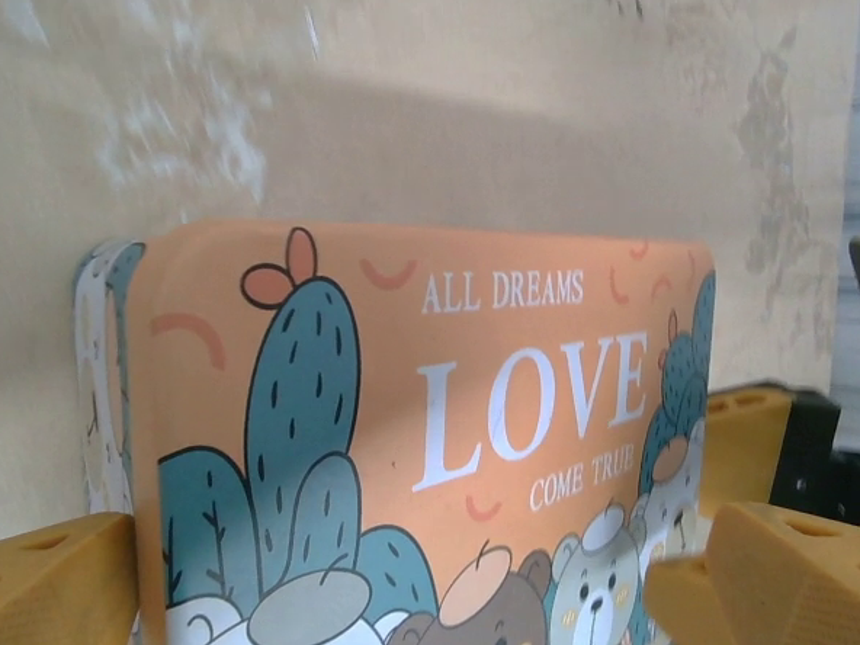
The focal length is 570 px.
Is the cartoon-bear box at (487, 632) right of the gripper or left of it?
Right
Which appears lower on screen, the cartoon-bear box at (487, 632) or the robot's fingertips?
The cartoon-bear box at (487, 632)
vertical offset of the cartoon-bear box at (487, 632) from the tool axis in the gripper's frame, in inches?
Down 1.7 in
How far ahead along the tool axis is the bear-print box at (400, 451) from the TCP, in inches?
Approximately 0.6 in
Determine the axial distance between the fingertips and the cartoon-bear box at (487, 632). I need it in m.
Approximately 0.015 m
